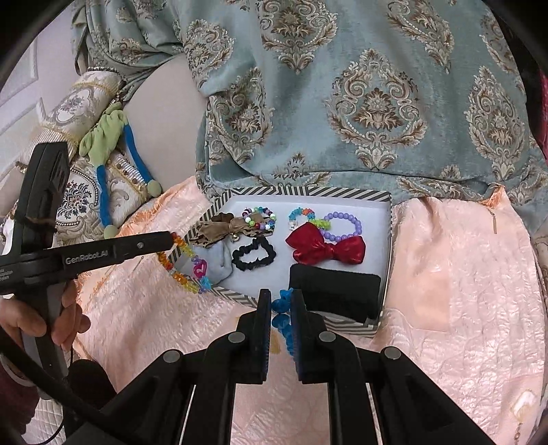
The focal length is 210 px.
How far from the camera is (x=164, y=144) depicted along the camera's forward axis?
0.641 m

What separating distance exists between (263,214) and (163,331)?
270 mm

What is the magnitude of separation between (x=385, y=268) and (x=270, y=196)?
26.3 centimetres

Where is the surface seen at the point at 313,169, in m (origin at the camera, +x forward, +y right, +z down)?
(0.417, 0.078, -0.154)

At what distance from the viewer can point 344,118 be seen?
34.8 centimetres

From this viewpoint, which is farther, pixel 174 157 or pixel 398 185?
pixel 174 157

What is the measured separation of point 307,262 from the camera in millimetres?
264

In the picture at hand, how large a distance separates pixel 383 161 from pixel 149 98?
2.632 ft

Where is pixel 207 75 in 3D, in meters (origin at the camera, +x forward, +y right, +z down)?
(0.384, -0.171, -0.420)

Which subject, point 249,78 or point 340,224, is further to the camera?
point 249,78

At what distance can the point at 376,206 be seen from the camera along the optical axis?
32.3 centimetres

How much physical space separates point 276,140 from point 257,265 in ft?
0.984

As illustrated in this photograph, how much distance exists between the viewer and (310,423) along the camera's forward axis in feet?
0.457

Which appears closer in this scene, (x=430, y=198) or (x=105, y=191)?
(x=430, y=198)

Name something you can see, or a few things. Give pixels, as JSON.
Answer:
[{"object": "blue bead bracelet", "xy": [282, 308]}]

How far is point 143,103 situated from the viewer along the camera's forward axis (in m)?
0.562

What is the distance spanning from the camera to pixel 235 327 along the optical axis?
245mm

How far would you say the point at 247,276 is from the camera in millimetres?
300
